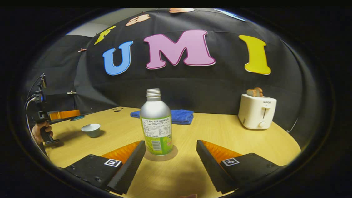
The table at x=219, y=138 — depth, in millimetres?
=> 248 millimetres.
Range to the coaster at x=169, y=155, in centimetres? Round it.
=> 18 centimetres.
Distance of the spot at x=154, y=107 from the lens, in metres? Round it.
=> 0.18 metres.
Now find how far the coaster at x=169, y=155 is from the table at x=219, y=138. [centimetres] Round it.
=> 17 centimetres.
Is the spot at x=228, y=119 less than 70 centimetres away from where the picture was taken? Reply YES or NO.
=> YES.
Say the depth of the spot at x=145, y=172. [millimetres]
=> 118 millimetres.
